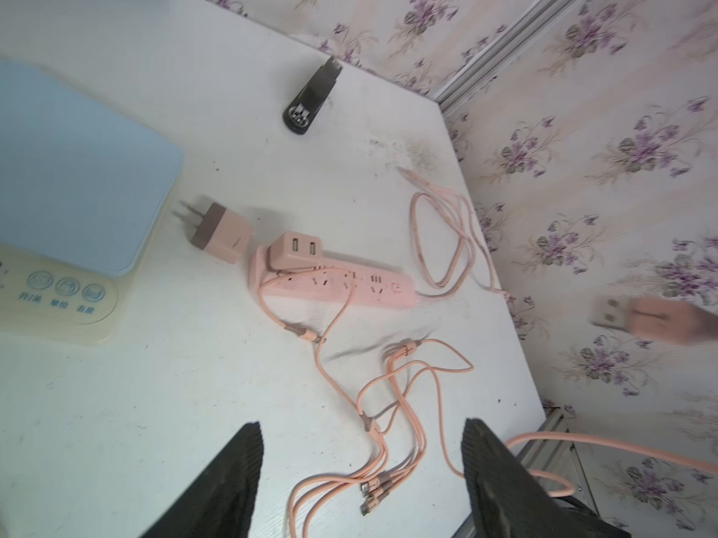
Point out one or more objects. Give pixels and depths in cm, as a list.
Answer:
- two-port adapter [296, 247]: 28.4 cm
- loose pink charger [220, 232]: 29.1 cm

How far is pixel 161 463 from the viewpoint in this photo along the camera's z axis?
23.9 centimetres

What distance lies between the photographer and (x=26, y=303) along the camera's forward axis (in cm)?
20.7

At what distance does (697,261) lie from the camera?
492 mm

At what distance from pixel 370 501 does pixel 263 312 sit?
223 mm

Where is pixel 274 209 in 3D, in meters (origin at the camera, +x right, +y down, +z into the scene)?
(-0.101, -0.068, 0.365)

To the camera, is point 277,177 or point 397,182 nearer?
point 277,177

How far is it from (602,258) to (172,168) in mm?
721

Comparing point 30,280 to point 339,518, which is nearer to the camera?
point 30,280

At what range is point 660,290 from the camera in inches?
20.82

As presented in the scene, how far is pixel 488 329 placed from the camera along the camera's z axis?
1.902ft

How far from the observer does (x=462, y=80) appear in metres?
0.72

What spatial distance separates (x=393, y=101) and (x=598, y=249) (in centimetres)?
49.2

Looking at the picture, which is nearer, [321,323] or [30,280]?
[30,280]

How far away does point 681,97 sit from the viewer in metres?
0.48

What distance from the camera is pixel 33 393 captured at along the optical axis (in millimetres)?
210

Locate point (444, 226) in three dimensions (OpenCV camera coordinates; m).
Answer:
(0.168, -0.078, 0.586)

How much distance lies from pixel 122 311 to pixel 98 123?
14.5cm
